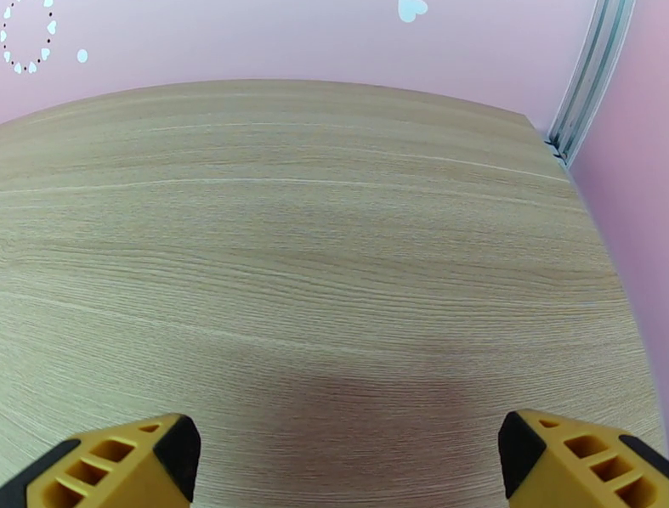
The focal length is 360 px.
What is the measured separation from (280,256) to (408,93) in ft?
0.937

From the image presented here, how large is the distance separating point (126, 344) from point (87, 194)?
15.9 centimetres

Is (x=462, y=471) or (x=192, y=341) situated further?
(x=192, y=341)

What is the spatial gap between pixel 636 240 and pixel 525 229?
0.559 ft

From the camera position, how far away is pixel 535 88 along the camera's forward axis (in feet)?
1.211

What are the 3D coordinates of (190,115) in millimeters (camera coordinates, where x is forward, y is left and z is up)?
(330, 151, 145)

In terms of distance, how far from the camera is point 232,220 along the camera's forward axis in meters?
0.237

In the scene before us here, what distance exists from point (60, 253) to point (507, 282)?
32.5 centimetres

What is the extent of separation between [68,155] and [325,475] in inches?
15.07

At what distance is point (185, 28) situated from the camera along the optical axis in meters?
0.336

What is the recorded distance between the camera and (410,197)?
10.43 inches

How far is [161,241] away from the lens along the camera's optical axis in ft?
0.728

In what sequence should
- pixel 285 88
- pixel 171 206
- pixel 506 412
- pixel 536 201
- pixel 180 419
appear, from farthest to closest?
pixel 285 88
pixel 536 201
pixel 171 206
pixel 506 412
pixel 180 419

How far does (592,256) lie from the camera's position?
0.800ft

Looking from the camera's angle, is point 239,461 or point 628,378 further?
point 628,378

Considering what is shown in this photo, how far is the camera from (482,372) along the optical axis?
0.586 feet

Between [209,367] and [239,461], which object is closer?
[239,461]

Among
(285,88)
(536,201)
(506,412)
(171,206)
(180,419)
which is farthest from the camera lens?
(285,88)

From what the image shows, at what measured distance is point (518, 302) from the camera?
0.210m

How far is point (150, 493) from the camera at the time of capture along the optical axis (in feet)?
0.197

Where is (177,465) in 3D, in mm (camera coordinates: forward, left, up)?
(77, 43, -57)

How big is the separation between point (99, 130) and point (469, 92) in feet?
1.455

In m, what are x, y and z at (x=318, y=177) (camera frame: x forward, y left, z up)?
(0.271, 0.012, 0.058)
